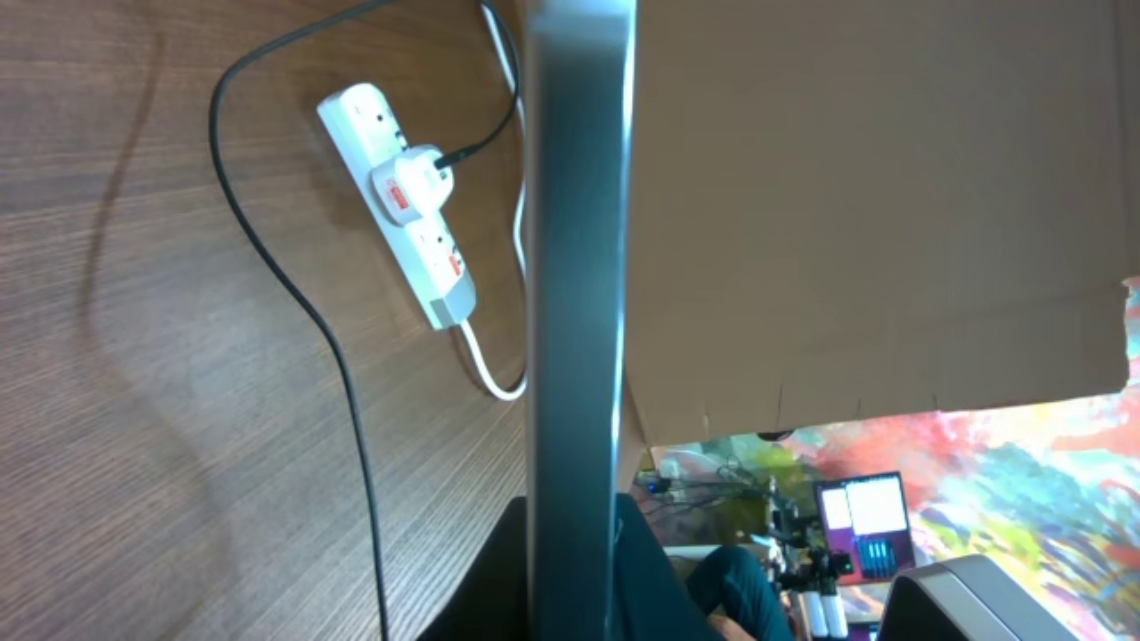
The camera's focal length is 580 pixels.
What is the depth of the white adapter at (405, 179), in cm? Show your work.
Physical size: about 20.3 cm
Endpoints: (355, 85), (473, 307)
Apparent size = sqrt((473 - 355)^2 + (307 - 85)^2) = 251 px
Distance from the camera = focal length * physical size / apparent size = 580 * 20.3 / 251 = 46.9 cm
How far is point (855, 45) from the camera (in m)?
0.704
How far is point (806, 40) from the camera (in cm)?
71.6
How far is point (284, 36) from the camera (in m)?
0.410
